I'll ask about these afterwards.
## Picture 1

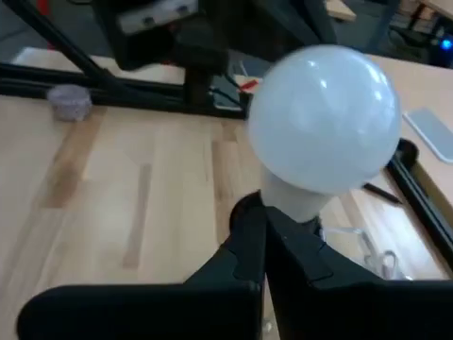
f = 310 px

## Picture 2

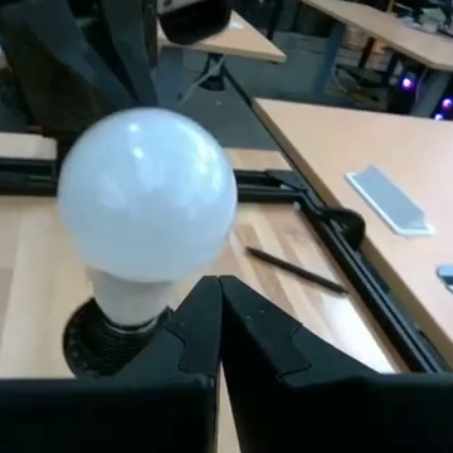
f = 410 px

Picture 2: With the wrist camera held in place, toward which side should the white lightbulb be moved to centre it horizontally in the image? Right
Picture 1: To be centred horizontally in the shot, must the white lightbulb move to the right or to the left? Left
